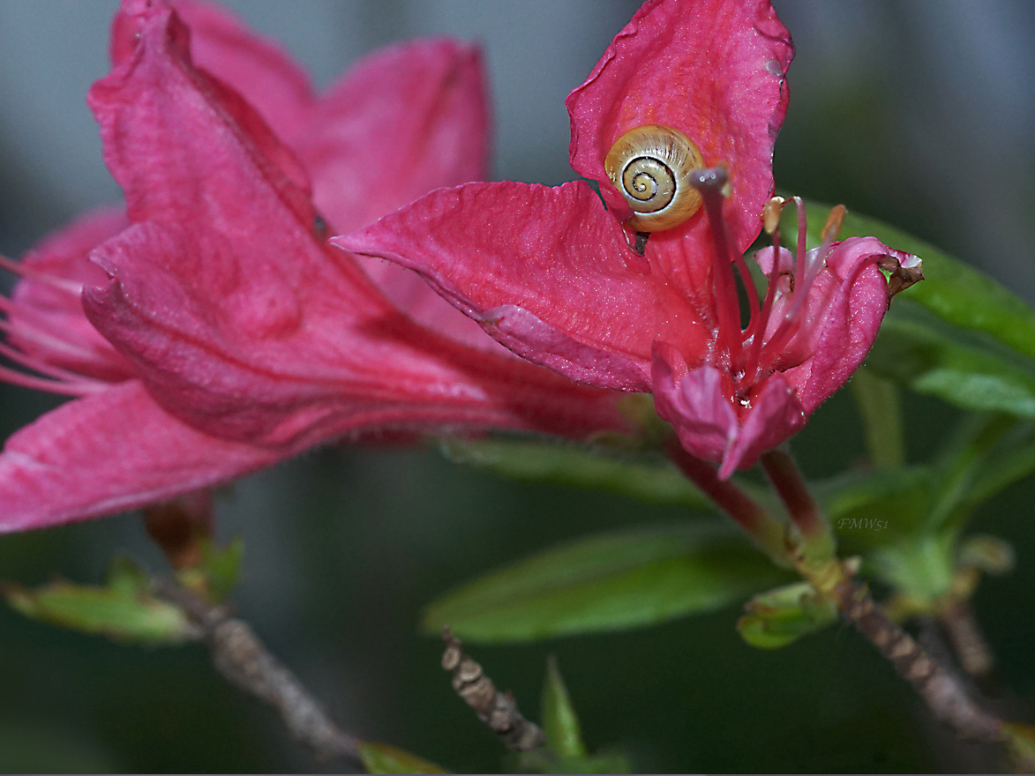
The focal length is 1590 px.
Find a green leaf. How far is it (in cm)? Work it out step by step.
Location: (606, 585)
Endpoints: (425, 617), (763, 557)
Size in pixels = sqrt((763 - 425)^2 + (617 - 557)^2) = 343 px
True size: about 3.0 cm
Distance = focal length * true size / size in pixels = 1590 * 3.0 / 343 = 13.9 cm
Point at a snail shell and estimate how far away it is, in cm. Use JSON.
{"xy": [655, 176], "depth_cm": 9.9}
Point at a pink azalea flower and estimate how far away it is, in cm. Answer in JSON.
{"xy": [226, 285], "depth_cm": 11.0}
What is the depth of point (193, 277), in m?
0.11
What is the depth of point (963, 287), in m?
0.12
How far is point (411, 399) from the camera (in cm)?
11.8
